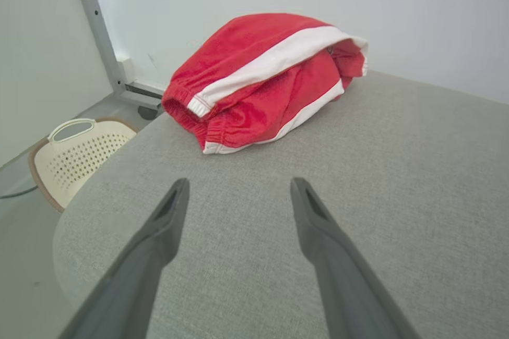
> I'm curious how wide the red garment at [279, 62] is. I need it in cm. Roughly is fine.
approximately 20 centimetres
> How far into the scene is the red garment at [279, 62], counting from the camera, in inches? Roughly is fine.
approximately 10 inches
